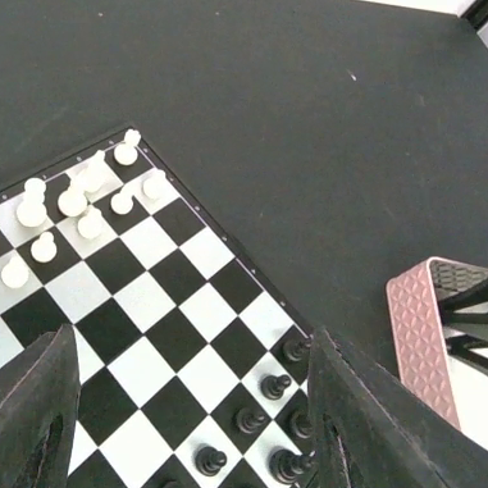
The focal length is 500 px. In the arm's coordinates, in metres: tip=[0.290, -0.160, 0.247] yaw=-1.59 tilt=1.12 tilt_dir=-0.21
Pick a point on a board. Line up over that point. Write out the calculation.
Board: at (178, 319)
Going straight down, the gripper lands at: (47, 485)
Error right in the picture ≈ 0.067 m
Error up in the picture ≈ 0.099 m
Picture right, in the arm's axes = (cos(yaw), sin(yaw)) = (cos(-1.59), sin(-1.59)) = (-0.019, -1.000)
Picture up, in the arm's axes = (-sin(yaw), cos(yaw)) = (1.000, -0.019)
Move = error right · picture right + error up · picture up = 0.067 · (-0.019, -1.000) + 0.099 · (1.000, -0.019) = (0.098, -0.069) m
Target = tip + move = (0.290, -0.160) + (0.098, -0.069) = (0.388, -0.229) m
Distance to move = √(0.098² + (-0.069)²) = 0.120 m
Lined up already (within 0.02 m)? 0.120 ≥ 0.02, so no
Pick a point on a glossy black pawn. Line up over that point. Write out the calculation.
Glossy black pawn: at (209, 460)
Going straight down, the gripper lands at: (47, 485)
Error right in the picture ≈ 0.086 m
Error up in the picture ≈ 0.015 m
Picture right, in the arm's axes = (cos(yaw), sin(yaw)) = (cos(-1.59), sin(-1.59)) = (-0.019, -1.000)
Picture up, in the arm's axes = (-sin(yaw), cos(yaw)) = (1.000, -0.019)
Move = error right · picture right + error up · picture up = 0.086 · (-0.019, -1.000) + 0.015 · (1.000, -0.019) = (0.013, -0.086) m
Target = tip + move = (0.290, -0.160) + (0.013, -0.086) = (0.303, -0.246) m
Distance to move = √(0.013² + (-0.086)²) = 0.087 m
Lined up already (within 0.02 m)? 0.087 ≥ 0.02, so no
